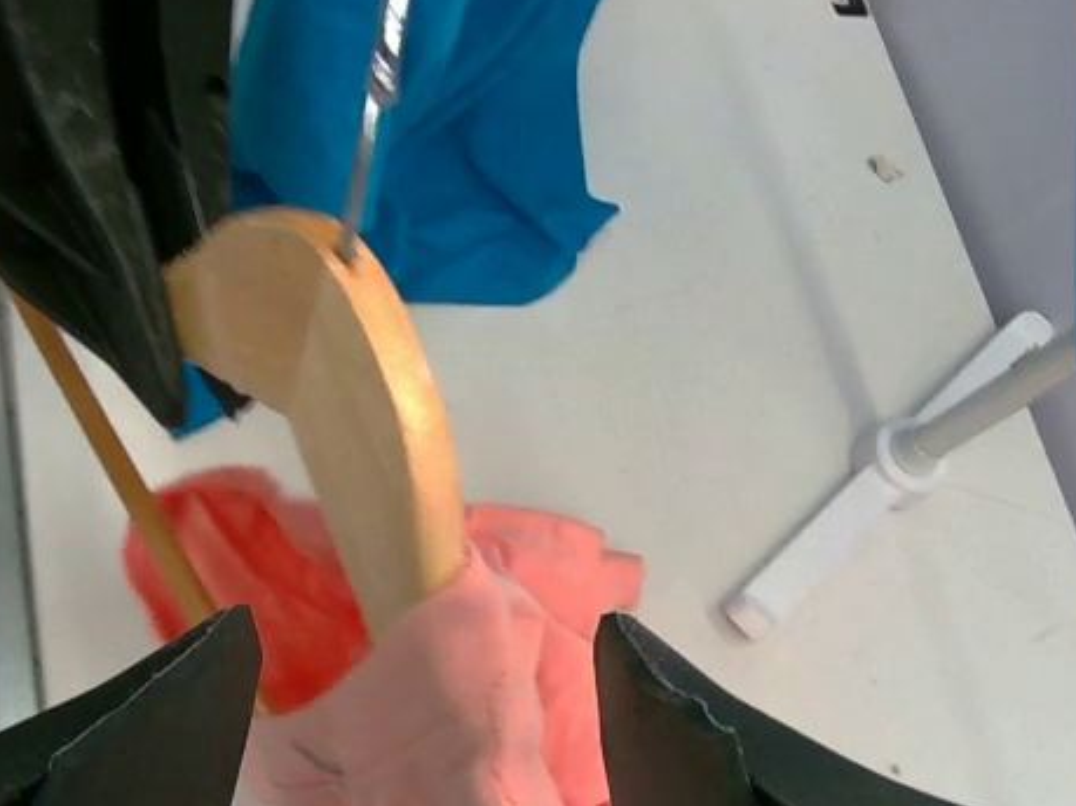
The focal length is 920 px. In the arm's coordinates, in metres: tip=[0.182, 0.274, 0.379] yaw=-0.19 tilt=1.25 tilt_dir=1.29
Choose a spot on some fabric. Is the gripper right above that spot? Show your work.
Fabric: pixel (441, 790)
Spot straight below the gripper: (389, 664)
Gap right in the picture ~ 0.013 m
Gap up in the picture ~ -0.022 m
Picture right, in the arm's axes = (cos(yaw), sin(yaw)) = (cos(-0.19), sin(-0.19)) = (0.982, -0.189)
Picture up, in the arm's axes = (-sin(yaw), cos(yaw)) = (0.189, 0.982)
Move = gap right * picture right + gap up * picture up = 0.013 * (0.982, -0.189) + (-0.022) * (0.189, 0.982) = (0.009, -0.024) m
New position = tip + move = (0.182, 0.274) + (0.009, -0.024) = (0.191, 0.250) m
Distance to move = sqrt(0.009**2 + (-0.024)**2) = 0.026 m
Lined up (within 0.02 m)? 0.026 >= 0.02, so no
